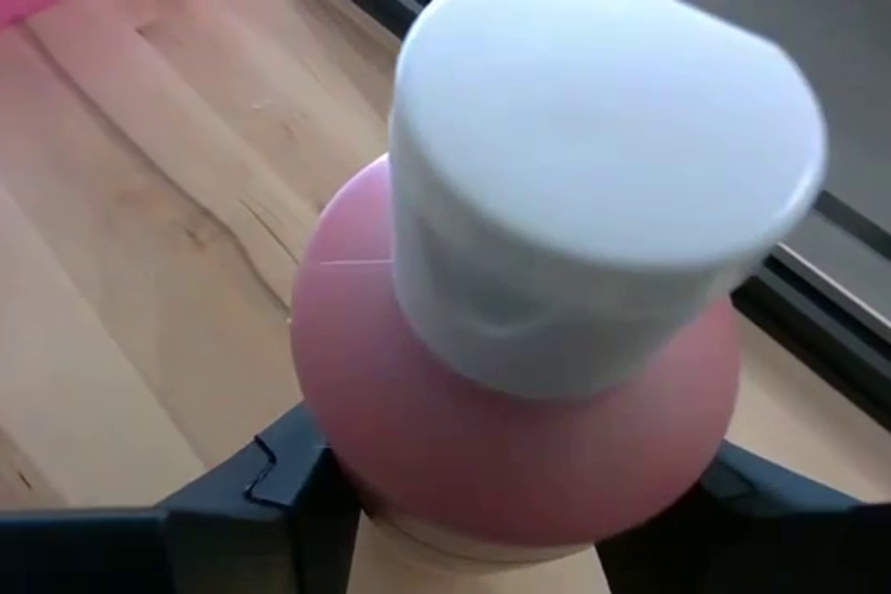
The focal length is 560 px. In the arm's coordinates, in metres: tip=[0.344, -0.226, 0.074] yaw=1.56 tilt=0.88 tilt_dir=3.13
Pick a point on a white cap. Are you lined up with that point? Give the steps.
White cap: pixel (607, 125)
Where the gripper would land if lowered straight down: (478, 395)
Gap right in the picture ~ 0.001 m
Gap up in the picture ~ -0.010 m, ignoring height (the point only appears above the landing spot because of the viewpoint)
Picture right, in the arm's axes = (cos(yaw), sin(yaw)) = (cos(1.56), sin(1.56)) = (0.011, 1.000)
Picture up, in the arm's axes = (-sin(yaw), cos(yaw)) = (-1.000, 0.011)
Move = gap right * picture right + gap up * picture up = 0.001 * (0.011, 1.000) + (-0.010) * (-1.000, 0.011) = (0.010, 0.001) m
New position = tip + move = (0.344, -0.226) + (0.010, 0.001) = (0.354, -0.225) m
Length of the move = sqrt(0.010**2 + 0.001**2) = 0.010 m
Lined up (within 0.02 m)? 0.010 < 0.02, so yes
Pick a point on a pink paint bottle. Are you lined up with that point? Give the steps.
Pink paint bottle: pixel (532, 252)
Where the gripper would land if lowered straight down: (478, 395)
Gap right in the picture ~ -0.004 m
Gap up in the picture ~ -0.018 m, ignoring height (the point only appears above the landing spot because of the viewpoint)
Picture right, in the arm's axes = (cos(yaw), sin(yaw)) = (cos(1.56), sin(1.56)) = (0.011, 1.000)
Picture up, in the arm's axes = (-sin(yaw), cos(yaw)) = (-1.000, 0.011)
Move = gap right * picture right + gap up * picture up = -0.004 * (0.011, 1.000) + (-0.018) * (-1.000, 0.011) = (0.018, -0.004) m
New position = tip + move = (0.344, -0.226) + (0.018, -0.004) = (0.362, -0.230) m
Length of the move = sqrt(0.018**2 + (-0.004)**2) = 0.018 m
Lined up (within 0.02 m)? 0.018 < 0.02, so yes
